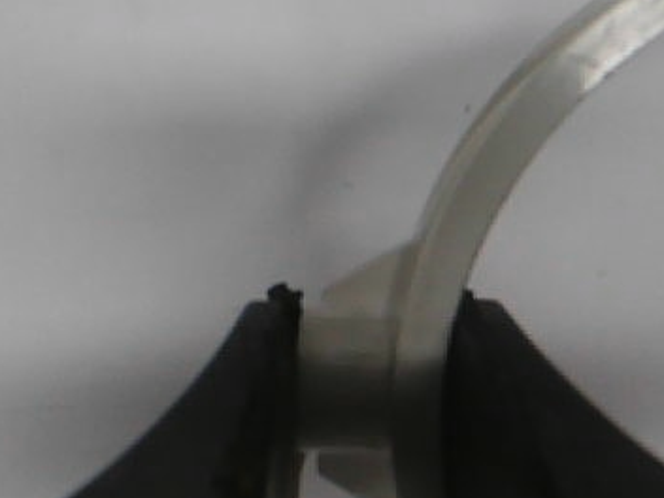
camera to pixel 159,493 distance pls
[A] 3 centimeters [B] 8 centimeters [C] 5 centimeters
Answer: [B] 8 centimeters
Tell me how far into the scene pixel 87,165 sits, measured from the camera.
[A] 5 centimeters [B] 21 centimeters [C] 41 centimeters [D] 10 centimeters
Answer: [B] 21 centimeters
the depth at pixel 414,136?
[A] 43 centimeters [B] 87 centimeters [C] 11 centimeters [D] 22 centimeters
Answer: [D] 22 centimeters
distance camera pixel 144,33
[A] 13 centimeters [B] 21 centimeters
Answer: [B] 21 centimeters
Estimate how far pixel 87,165 lies from pixel 159,493 in the physical scene.
[A] 14 centimeters [B] 7 centimeters
Answer: [A] 14 centimeters
camera to pixel 27,127 distance pls
[A] 13 centimeters [B] 20 centimeters [C] 8 centimeters [D] 5 centimeters
Answer: [B] 20 centimeters
